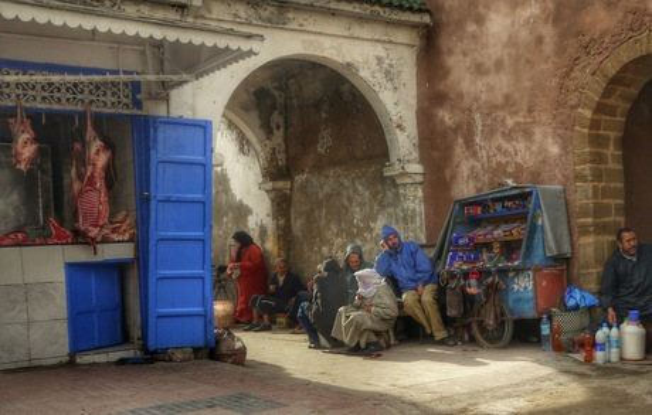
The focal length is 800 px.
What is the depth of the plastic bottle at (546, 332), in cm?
859.4
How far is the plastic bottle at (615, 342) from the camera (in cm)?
780.5
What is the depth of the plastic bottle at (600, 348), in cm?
780.9
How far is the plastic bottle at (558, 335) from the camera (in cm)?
849.2
